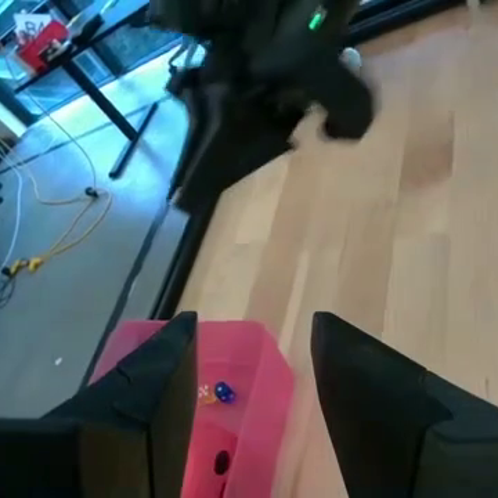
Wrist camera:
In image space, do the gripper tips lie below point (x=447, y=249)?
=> yes
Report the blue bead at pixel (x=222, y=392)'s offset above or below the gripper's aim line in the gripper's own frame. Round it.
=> 20 centimeters down
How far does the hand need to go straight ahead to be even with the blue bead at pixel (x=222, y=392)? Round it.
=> ~24 centimeters
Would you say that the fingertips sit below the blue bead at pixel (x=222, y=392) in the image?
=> no
